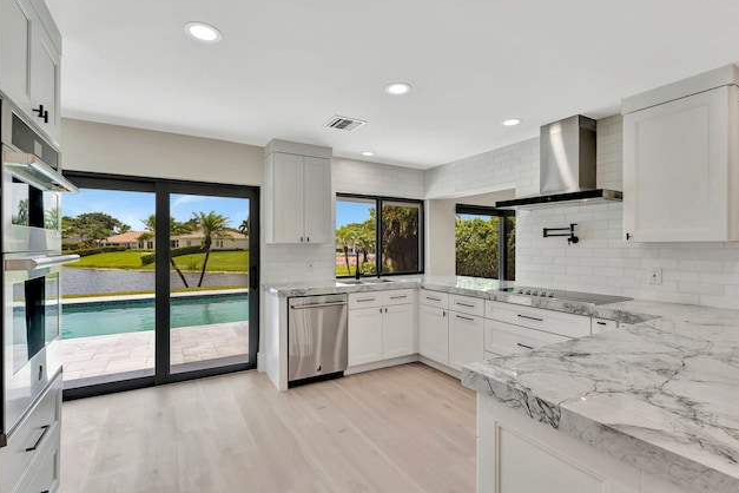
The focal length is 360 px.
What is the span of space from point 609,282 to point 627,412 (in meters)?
2.55

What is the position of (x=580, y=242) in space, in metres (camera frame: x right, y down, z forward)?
(1.89, -0.04, 3.27)

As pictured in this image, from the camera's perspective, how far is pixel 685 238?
236 cm

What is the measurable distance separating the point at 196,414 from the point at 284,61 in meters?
2.73

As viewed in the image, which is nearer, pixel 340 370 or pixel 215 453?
pixel 215 453

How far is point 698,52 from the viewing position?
2056 millimetres

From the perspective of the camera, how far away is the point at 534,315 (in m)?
2.93

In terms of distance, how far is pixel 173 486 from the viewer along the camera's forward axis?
209 cm

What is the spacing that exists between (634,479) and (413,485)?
155 cm

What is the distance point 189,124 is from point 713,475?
380 cm

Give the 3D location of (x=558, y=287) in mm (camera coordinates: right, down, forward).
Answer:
(1781, 383, 3440)

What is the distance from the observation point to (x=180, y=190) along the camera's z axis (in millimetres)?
3665

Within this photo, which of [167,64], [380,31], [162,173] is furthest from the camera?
[162,173]

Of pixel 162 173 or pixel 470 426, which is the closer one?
pixel 470 426

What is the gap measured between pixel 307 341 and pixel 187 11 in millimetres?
2776

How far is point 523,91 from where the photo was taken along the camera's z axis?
2.59 m

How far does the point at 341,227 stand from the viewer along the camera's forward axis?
15.3 ft

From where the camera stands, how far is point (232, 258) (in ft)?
13.0

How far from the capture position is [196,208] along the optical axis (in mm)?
3761

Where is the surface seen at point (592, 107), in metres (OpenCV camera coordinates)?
(1.77, -1.10, 2.88)

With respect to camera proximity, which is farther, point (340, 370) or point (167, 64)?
point (340, 370)

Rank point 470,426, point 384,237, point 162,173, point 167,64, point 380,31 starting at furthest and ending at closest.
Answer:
point 384,237
point 162,173
point 470,426
point 167,64
point 380,31

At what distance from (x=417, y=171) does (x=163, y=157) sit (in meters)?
3.11
